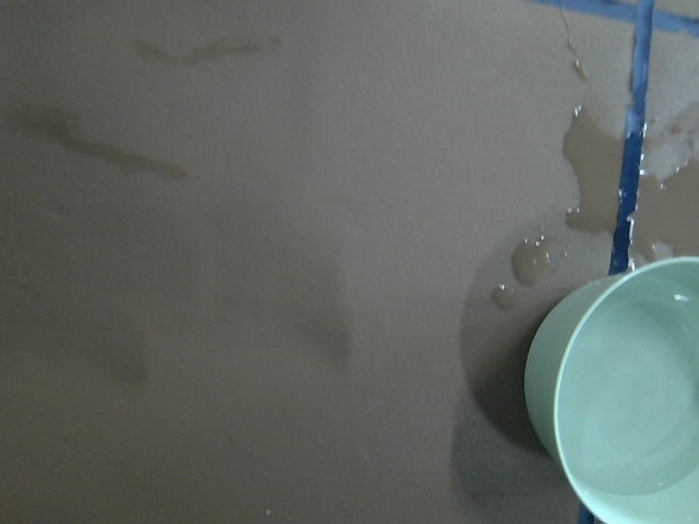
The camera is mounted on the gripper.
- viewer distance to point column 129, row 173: 21 cm
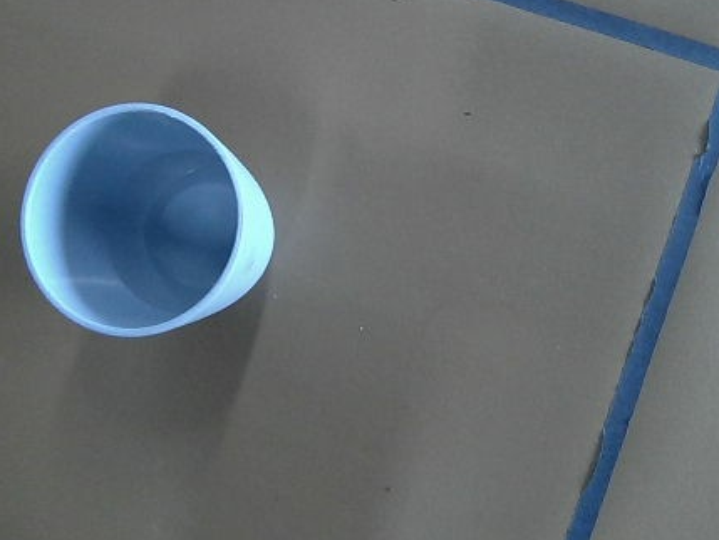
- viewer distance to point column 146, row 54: 37 cm
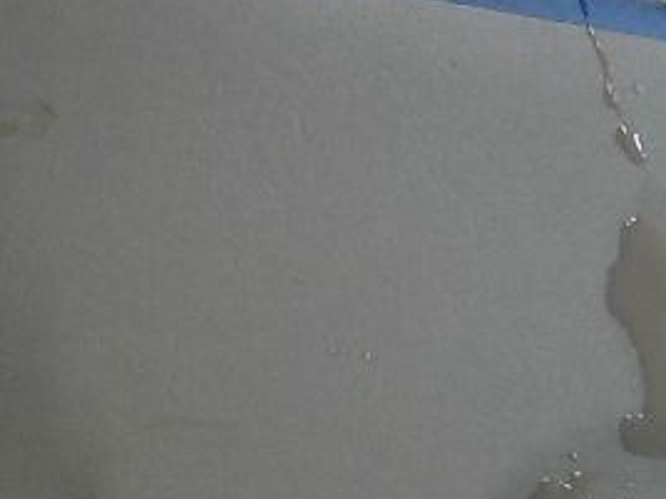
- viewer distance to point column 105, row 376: 25 cm
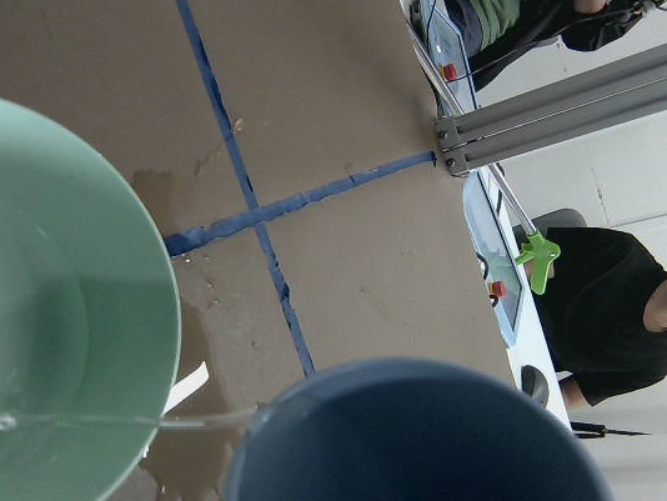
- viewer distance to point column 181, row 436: 25 cm
